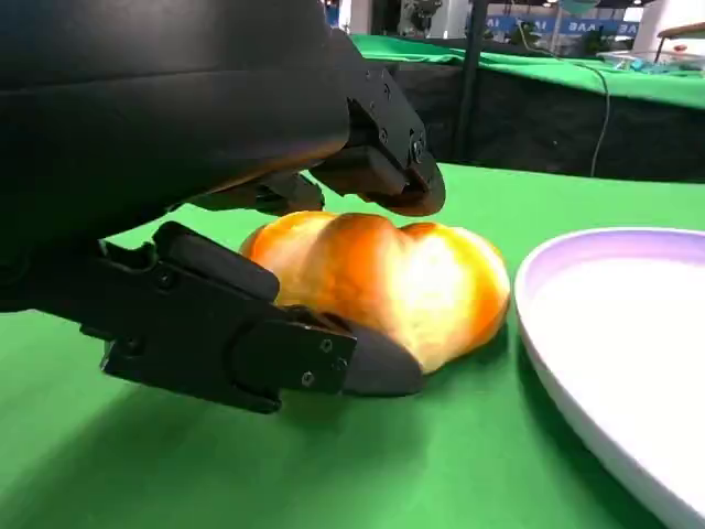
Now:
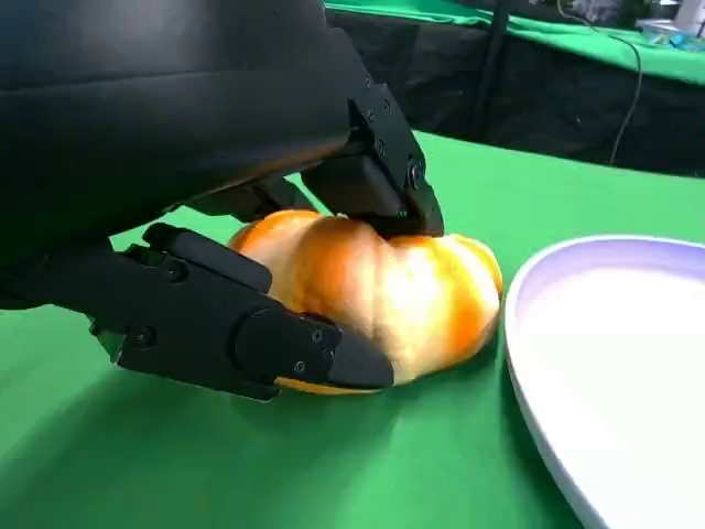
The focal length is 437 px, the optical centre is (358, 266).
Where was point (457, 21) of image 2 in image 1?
[432, 59]
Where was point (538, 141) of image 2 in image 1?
[519, 165]
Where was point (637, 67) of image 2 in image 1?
[604, 90]
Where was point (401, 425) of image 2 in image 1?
[427, 411]
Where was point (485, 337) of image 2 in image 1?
[499, 322]
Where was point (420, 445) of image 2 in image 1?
[448, 428]
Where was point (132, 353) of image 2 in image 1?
on the gripper
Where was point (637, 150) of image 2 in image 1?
[614, 167]
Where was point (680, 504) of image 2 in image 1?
out of view
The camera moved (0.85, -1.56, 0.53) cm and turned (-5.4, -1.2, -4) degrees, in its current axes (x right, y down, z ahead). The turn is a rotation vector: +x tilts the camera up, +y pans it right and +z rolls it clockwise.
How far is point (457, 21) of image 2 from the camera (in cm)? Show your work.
In image 1: (432, 59)
Lens distortion: small
With the camera's turn undone = (432, 59) rotated by (5.4, 1.2, 4) degrees = (462, 12)
Disparity in y = 12 - 21 = -9 px, too small to triangulate
Depth ≈ 72.2 cm
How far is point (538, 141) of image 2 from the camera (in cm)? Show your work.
In image 1: (519, 165)
Lens distortion: small
With the camera's turn undone = (519, 165) rotated by (5.4, 1.2, 4) degrees = (542, 132)
Disparity in y = 132 - 141 = -9 px, too small to triangulate
Depth ≈ 76.1 cm
